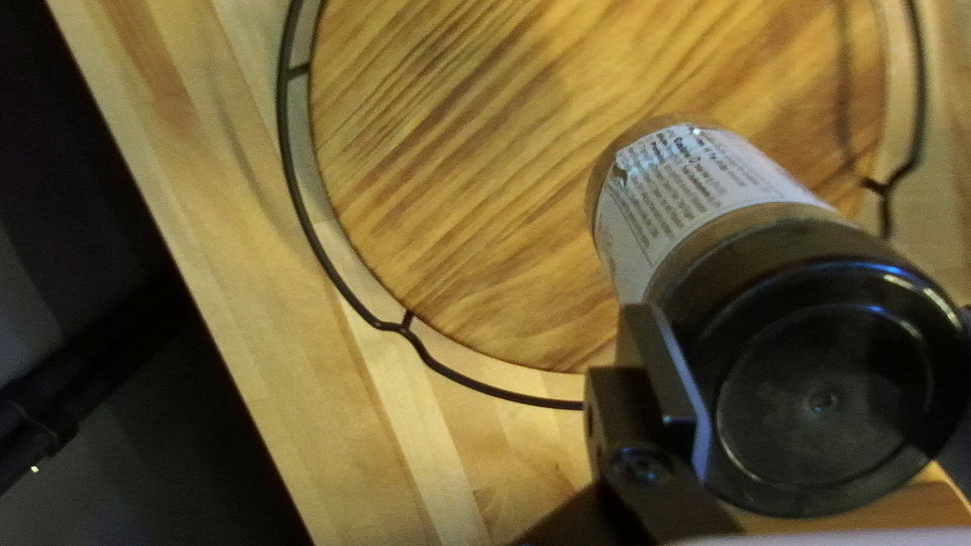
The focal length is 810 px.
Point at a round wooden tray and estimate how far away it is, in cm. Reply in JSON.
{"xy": [567, 1], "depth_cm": 30.9}
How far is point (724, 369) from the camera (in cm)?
14.9
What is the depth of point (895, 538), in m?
0.08
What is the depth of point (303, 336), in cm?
41.1
